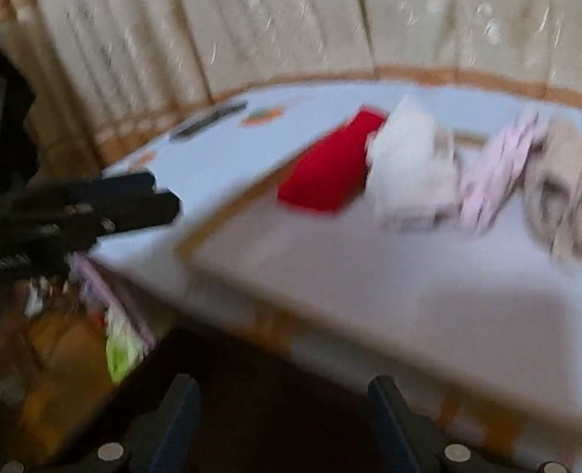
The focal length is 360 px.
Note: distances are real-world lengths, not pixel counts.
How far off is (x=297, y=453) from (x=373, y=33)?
66.5 centimetres

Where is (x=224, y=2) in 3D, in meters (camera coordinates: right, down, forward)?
(-0.142, -0.537, 0.672)

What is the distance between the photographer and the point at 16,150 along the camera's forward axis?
947 mm

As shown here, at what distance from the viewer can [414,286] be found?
0.202m

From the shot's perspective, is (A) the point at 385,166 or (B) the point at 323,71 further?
(B) the point at 323,71

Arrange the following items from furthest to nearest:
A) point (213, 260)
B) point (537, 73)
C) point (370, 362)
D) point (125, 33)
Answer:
point (125, 33) → point (537, 73) → point (213, 260) → point (370, 362)

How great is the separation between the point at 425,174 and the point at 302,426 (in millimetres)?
241

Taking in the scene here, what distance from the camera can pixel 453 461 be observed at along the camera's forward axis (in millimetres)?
62

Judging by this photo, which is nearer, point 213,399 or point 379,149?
point 379,149

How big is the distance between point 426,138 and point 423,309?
0.385ft

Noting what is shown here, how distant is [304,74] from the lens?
723 millimetres

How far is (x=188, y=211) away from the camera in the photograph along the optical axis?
351 mm

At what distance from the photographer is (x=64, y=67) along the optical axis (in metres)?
1.086

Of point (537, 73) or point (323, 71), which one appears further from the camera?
point (323, 71)

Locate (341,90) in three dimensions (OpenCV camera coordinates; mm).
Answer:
(95, -281, 637)

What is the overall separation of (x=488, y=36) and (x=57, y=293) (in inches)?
74.43

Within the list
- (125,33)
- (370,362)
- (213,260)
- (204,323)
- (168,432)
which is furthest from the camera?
(125,33)

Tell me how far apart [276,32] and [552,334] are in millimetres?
740

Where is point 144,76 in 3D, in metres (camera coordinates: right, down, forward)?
(-0.404, -0.468, 0.880)

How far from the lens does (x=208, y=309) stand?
222mm

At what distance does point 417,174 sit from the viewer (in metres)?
0.221

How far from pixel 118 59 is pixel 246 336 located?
1.056 m

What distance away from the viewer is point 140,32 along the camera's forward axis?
80.2 cm
